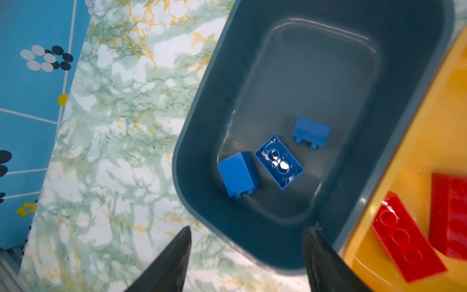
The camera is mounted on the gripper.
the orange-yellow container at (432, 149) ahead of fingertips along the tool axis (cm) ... 7.2
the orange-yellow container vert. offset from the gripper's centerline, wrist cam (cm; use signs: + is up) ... 1.2
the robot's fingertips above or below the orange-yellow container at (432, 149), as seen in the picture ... below
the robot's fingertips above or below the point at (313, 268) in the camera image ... above
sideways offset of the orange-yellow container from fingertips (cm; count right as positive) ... 17.8
